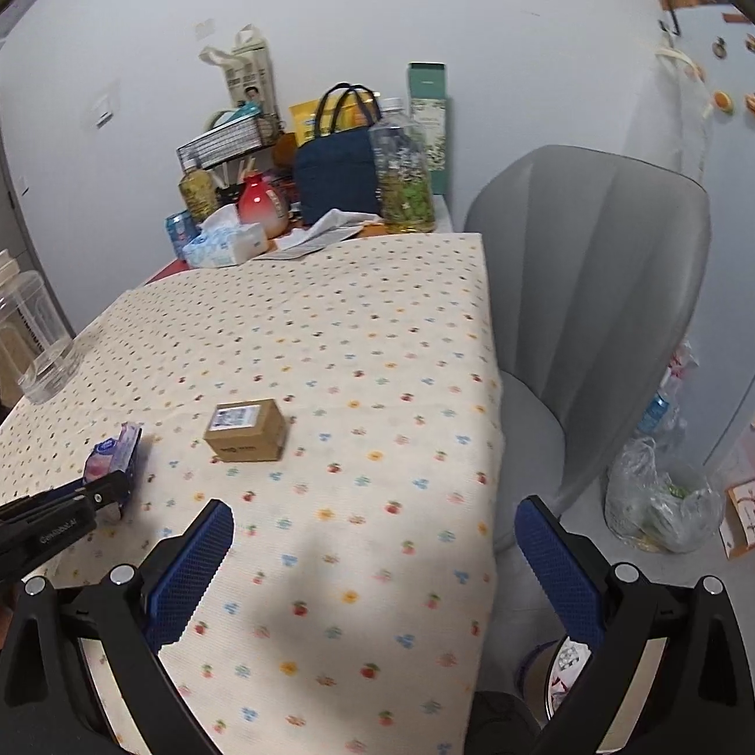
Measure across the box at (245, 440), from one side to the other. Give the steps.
Real size ≈ 4.0 cm
Opposite edges: (245, 401), (245, 462)
Size in the image = 462 - 401 = 61 px
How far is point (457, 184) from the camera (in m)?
0.813
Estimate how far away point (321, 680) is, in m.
0.124
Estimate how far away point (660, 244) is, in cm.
30.3
